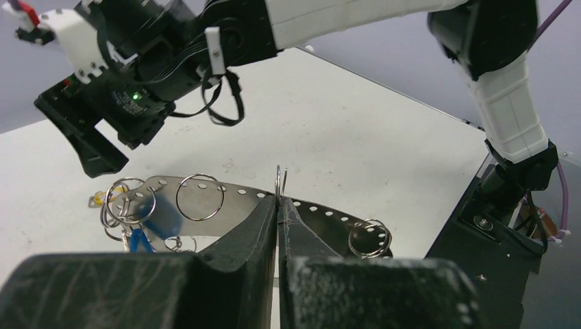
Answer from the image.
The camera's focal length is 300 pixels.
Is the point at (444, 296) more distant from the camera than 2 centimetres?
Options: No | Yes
Yes
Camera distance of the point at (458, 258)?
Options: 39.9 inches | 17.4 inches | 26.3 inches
17.4 inches
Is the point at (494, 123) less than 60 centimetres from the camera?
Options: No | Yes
Yes
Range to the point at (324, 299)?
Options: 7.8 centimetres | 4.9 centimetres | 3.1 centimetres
3.1 centimetres
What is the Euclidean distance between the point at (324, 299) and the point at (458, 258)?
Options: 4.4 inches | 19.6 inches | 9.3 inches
19.6 inches
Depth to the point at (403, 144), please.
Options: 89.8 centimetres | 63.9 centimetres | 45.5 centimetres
63.9 centimetres
